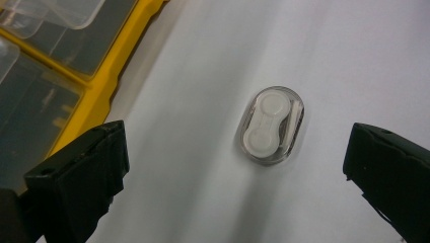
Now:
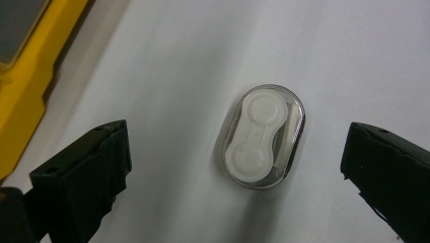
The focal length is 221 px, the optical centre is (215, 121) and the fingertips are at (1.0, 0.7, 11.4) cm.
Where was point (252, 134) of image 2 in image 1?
[263, 122]
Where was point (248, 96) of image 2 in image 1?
[261, 95]
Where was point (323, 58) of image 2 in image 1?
[320, 66]
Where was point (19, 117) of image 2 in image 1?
[94, 113]
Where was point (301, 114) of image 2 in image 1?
[301, 108]
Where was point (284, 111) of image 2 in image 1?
[288, 106]
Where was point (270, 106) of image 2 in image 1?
[277, 102]
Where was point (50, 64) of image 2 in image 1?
[116, 75]
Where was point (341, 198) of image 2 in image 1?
[335, 175]
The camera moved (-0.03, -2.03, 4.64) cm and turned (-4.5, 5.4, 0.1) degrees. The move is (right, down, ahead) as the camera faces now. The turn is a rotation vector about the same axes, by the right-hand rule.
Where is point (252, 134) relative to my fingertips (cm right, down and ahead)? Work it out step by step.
In image 1: (263, 122)
Lens distortion: small
Without the rotation = (263, 122) rotated by (4.5, -5.4, -0.1) degrees = (242, 105)
Parallax in y = 105 - 134 = -29 px
Pixels from centre = 105 - 121 = -16 px
Depth = (focal length * move down - pixels from centre * move ahead) / parallax = (221 * (-2.03) - (-16) * 4.64) / (-29) = (-448.63 - (-74.24)) / (-29) = -374.39 / (-29) = 12.9 cm
Right of the camera = (x - centre x) * depth / focal length = (252 - 215) * 12.9 / 221 = 2.2 cm
Down from the camera = (y - centre y) * depth / focal length = (134 - 121) * 12.9 / 221 = 0.8 cm
Offset = (right, down, depth) - fingertips = (2.2, 0.8, 12.9) - (1.0, 0.7, 11.4) = (1.2, 0.1, 1.5) cm
Between the fingers? maybe
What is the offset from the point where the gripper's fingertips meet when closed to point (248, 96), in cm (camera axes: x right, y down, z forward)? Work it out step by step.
In image 1: (261, 95)
Lens distortion: small
Without the rotation = (261, 95) rotated by (4.5, -5.4, -0.1) degrees = (240, 78)
Parallax in y = 78 - 96 = -18 px
Pixels from centre = 78 - 121 = -43 px
Depth = (focal length * move down - pixels from centre * move ahead) / parallax = (221 * (-2.03) - (-43) * 4.64) / (-18) = (-448.63 - (-199.52)) / (-18) = -249.11 / (-18) = 13.8 cm
Right of the camera = (x - centre x) * depth / focal length = (248 - 215) * 13.8 / 221 = 2.1 cm
Down from the camera = (y - centre y) * depth / focal length = (96 - 121) * 13.8 / 221 = -1.6 cm
Offset = (right, down, depth) - fingertips = (2.1, -1.6, 13.8) - (1.0, 0.7, 11.4) = (1.1, -2.3, 2.4) cm
Between the fingers? no
